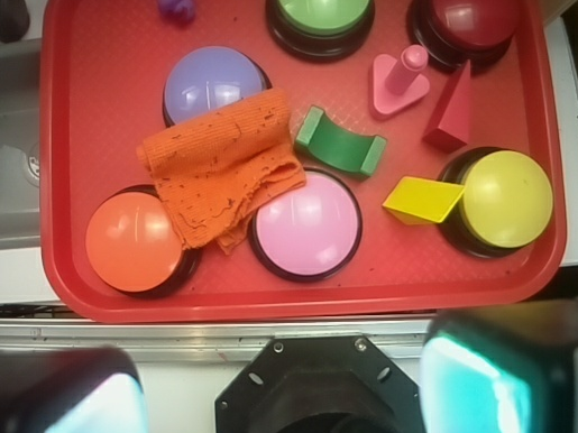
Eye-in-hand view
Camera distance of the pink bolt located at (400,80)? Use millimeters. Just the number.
261
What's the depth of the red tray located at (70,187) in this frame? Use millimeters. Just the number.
289
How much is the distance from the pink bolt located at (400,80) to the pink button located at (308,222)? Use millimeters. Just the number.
122
